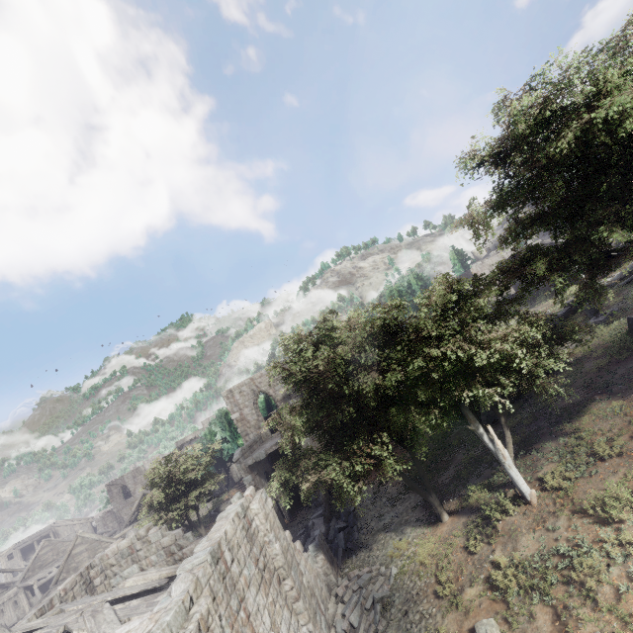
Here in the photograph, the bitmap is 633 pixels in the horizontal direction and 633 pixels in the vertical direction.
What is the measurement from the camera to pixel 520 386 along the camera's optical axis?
11844 mm

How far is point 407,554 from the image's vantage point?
44.3ft

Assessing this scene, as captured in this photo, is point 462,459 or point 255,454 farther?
point 255,454

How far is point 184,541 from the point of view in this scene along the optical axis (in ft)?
51.0

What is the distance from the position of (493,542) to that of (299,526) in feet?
48.6

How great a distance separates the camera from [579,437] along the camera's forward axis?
11.9 m

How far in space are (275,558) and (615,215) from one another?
1555 cm

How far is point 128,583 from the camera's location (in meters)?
12.1

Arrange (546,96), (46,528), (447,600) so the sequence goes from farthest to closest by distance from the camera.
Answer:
(46,528) → (447,600) → (546,96)

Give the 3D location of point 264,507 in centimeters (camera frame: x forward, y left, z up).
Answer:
(1130, 185, -684)

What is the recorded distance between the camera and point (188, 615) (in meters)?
6.28

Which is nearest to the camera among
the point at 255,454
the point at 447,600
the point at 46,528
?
the point at 447,600

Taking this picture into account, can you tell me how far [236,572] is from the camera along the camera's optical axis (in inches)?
333

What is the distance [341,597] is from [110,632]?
8.62m

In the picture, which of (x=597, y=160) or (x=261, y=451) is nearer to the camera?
(x=597, y=160)

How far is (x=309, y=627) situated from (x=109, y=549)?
1115 centimetres

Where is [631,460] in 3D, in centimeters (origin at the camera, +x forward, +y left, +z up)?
(989, -984, -450)

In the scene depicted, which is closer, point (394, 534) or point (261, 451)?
point (394, 534)

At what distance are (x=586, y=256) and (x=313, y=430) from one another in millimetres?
12208

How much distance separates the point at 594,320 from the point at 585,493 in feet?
48.9

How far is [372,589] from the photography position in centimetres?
1241

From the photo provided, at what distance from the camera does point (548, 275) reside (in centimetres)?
1229

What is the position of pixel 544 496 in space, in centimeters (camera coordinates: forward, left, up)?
(1070, -770, -607)
